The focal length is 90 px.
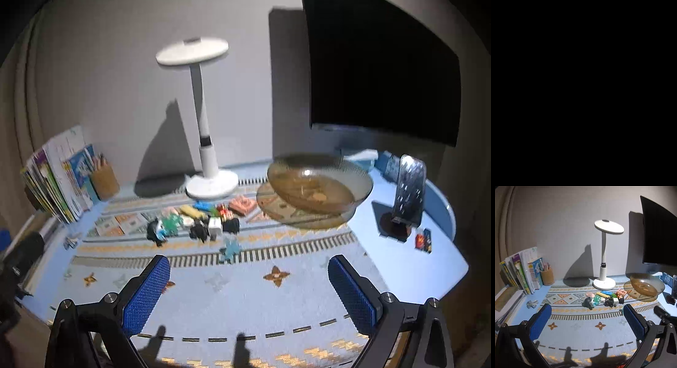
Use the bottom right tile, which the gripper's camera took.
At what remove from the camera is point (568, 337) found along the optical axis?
0.259m

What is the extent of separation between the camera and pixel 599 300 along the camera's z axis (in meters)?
0.429

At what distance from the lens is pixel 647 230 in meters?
0.418

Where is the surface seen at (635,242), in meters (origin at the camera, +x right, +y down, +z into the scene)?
(0.386, -0.271, 0.559)

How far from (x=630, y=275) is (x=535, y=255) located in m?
0.791

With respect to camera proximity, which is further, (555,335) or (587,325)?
(587,325)

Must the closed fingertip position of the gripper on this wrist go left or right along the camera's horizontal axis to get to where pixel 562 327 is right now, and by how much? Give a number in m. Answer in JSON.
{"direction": "left", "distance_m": 0.099}

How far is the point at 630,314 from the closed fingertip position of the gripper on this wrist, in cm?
6.9

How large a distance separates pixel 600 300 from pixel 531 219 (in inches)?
30.12

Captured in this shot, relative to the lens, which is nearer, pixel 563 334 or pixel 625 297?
pixel 563 334

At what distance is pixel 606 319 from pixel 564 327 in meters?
0.182

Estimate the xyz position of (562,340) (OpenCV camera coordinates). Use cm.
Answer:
(-8.7, 23.2, 24.4)

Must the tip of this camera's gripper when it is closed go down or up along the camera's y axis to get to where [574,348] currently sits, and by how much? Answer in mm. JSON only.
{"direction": "down", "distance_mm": 204}

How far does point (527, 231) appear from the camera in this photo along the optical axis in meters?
0.506

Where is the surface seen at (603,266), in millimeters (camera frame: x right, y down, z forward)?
(117, -70, 575)

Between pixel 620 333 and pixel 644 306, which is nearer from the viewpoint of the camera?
pixel 620 333

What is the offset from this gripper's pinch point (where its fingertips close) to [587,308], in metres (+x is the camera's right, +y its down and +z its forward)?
(0.004, 0.117, 0.271)

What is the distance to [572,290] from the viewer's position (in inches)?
21.69

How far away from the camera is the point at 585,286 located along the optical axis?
59.2cm

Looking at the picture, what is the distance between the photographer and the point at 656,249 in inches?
18.42

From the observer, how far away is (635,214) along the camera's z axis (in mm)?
455

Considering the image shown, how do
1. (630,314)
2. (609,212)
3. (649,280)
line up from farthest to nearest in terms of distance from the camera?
(649,280) → (609,212) → (630,314)

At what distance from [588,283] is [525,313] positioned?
46.9 centimetres

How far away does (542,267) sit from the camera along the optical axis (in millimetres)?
577

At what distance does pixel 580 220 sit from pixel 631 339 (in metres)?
0.711

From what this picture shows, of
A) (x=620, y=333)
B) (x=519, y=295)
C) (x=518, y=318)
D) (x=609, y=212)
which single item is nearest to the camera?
(x=620, y=333)

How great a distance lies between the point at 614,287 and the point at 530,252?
2.086 ft
